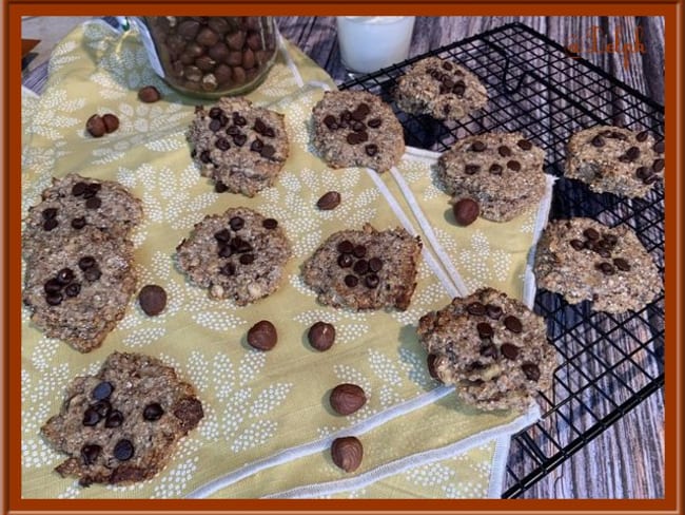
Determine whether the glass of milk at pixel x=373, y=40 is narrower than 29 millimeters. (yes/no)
no
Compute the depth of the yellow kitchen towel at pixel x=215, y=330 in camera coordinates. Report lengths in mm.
470
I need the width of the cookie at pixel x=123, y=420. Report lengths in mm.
87
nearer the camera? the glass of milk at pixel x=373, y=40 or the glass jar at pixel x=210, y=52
glass jar
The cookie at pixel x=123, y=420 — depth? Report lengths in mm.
429
